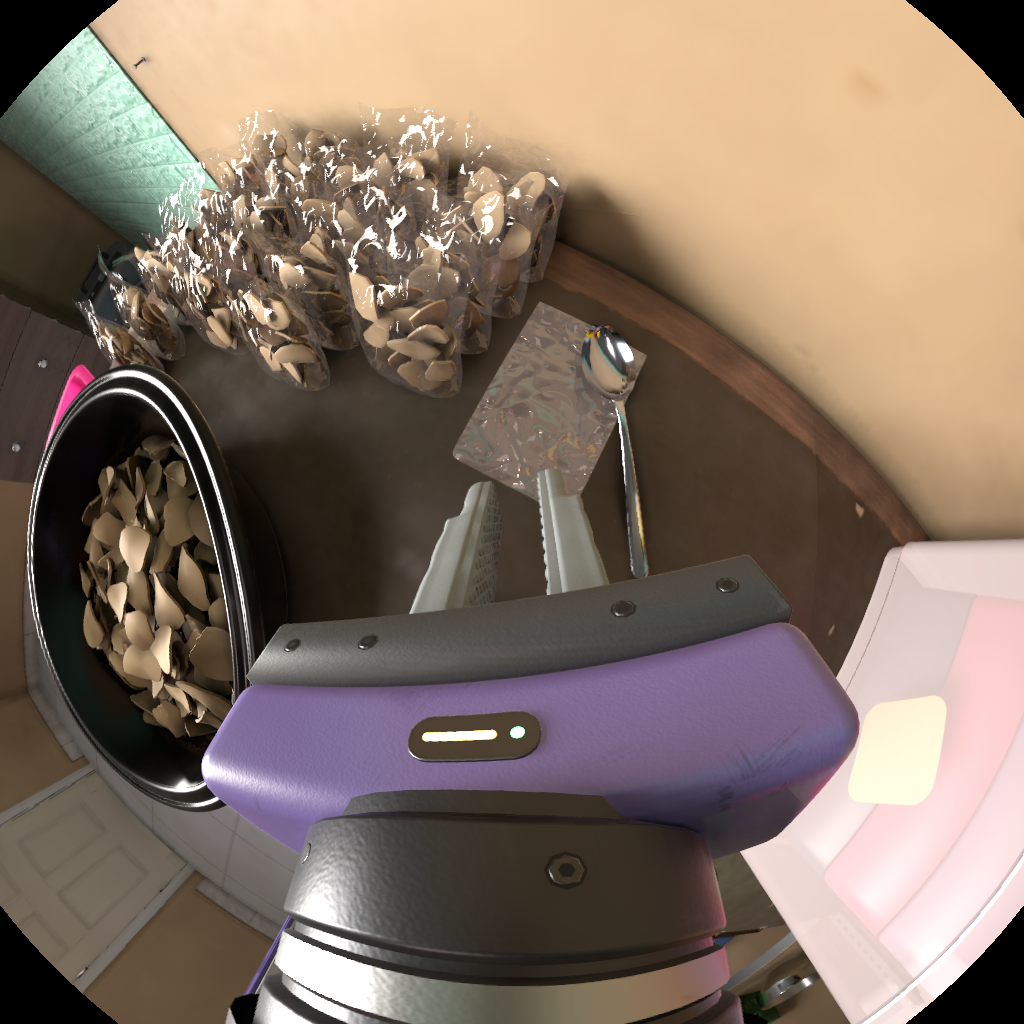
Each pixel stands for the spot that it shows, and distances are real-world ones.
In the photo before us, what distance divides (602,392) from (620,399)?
0.053ft

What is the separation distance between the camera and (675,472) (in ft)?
0.941

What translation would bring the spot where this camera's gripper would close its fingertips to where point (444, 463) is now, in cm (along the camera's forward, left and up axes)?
(9.9, 5.4, 3.0)

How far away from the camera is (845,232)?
0.127 metres

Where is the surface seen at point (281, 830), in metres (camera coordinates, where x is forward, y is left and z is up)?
(0.045, 0.042, -0.058)

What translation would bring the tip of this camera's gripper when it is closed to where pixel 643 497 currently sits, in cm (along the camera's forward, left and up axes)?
(10.0, -9.7, 0.5)

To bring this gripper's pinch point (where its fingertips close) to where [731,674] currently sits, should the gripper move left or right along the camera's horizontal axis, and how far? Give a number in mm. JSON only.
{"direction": "right", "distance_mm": 28}

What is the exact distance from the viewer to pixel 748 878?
274 millimetres

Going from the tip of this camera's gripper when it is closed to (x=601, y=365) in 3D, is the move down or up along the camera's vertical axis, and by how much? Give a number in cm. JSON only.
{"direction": "up", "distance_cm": 10.9}

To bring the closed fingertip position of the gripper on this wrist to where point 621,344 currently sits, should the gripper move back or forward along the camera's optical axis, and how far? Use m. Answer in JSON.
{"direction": "forward", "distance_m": 0.092}

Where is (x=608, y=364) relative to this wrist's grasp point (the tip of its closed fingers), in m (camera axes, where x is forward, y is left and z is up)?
(0.100, -0.072, 0.110)

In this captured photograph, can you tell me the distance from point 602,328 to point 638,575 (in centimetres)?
19.4

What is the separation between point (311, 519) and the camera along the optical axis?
0.927 ft

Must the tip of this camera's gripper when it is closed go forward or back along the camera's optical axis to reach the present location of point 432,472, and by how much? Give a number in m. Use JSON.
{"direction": "forward", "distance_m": 0.099}

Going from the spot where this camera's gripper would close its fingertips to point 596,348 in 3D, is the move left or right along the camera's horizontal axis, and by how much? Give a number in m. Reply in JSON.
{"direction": "right", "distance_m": 0.063}

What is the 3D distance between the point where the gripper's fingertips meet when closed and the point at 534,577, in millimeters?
113

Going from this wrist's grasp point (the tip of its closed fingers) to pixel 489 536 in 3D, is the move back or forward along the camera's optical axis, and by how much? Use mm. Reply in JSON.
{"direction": "back", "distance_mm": 38}

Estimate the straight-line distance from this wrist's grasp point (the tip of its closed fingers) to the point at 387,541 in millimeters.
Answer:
141

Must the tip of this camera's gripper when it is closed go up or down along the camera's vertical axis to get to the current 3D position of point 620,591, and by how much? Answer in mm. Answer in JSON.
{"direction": "down", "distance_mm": 21}
